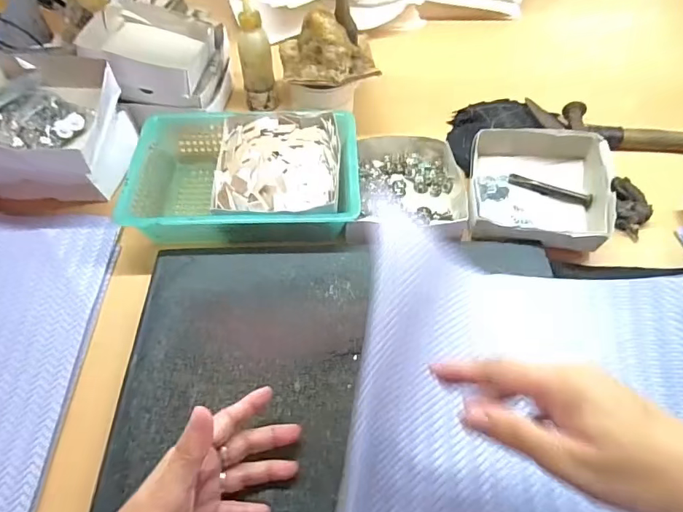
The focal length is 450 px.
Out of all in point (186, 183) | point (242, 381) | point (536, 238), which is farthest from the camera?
point (186, 183)

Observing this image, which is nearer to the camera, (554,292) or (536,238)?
(554,292)

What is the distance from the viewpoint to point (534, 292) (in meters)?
0.439

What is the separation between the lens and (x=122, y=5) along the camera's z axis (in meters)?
0.592

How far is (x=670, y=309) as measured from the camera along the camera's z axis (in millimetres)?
410

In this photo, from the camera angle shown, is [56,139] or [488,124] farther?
[488,124]

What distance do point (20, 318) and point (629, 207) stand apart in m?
0.638

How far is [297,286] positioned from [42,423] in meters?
0.245

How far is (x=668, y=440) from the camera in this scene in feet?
0.730

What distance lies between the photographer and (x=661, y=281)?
1.387ft

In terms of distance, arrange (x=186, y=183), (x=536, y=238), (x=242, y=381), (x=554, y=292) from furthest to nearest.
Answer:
(x=186, y=183)
(x=536, y=238)
(x=554, y=292)
(x=242, y=381)

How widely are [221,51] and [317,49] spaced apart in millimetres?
155

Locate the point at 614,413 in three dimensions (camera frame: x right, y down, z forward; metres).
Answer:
(0.138, 0.080, 0.230)

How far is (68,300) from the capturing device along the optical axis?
0.445 m

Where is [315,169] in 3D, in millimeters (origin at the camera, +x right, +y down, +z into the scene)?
(-28, -92, 490)

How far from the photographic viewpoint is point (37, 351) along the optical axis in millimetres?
416

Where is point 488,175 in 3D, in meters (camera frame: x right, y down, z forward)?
(0.179, -0.098, 0.560)

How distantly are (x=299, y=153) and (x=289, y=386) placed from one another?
0.250 metres

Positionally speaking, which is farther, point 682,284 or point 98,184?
point 98,184

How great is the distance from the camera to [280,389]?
1.275ft

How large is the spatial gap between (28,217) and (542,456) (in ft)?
1.802

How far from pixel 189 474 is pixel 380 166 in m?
0.408

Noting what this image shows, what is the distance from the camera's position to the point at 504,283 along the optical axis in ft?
1.450
